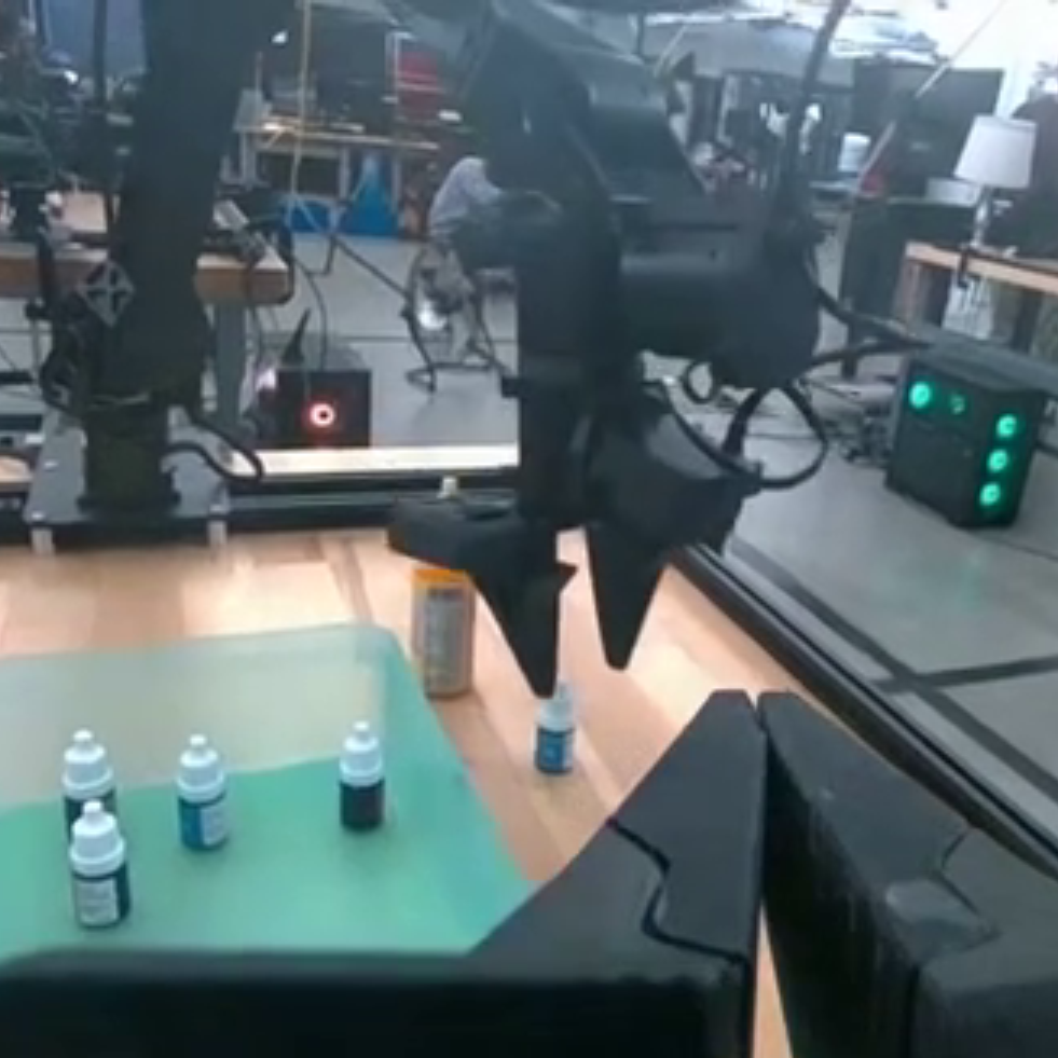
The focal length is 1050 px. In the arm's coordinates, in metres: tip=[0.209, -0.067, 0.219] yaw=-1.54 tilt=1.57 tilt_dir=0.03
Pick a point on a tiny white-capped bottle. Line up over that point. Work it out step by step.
Tiny white-capped bottle: pixel (198, 778)
Where the gripper would land: below the image
Gap right in the image: about -0.182 m
Gap up in the image: about 0.285 m
Image right, in the arm's axes = (cos(yaw), sin(yaw)) = (cos(-1.54), sin(-1.54)) = (0.031, -1.000)
Image up, in the arm's axes = (-sin(yaw), cos(yaw)) = (1.000, 0.031)
Move = gap right * image right + gap up * image up = -0.182 * (0.031, -1.000) + 0.285 * (1.000, 0.031) = (0.279, 0.191) m
Goal = tip + move = (0.209, -0.067) + (0.279, 0.191) = (0.488, 0.124) m
Distance to move = sqrt(0.279^2 + 0.191^2) = 0.338 m
Already lined up (within 0.02 m)? 0.338 >= 0.02, so no
